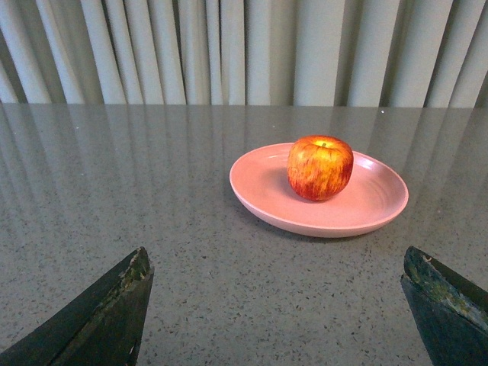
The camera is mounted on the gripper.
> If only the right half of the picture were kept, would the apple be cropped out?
No.
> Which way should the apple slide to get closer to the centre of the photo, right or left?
Left.
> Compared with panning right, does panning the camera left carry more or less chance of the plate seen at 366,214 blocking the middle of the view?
Less.
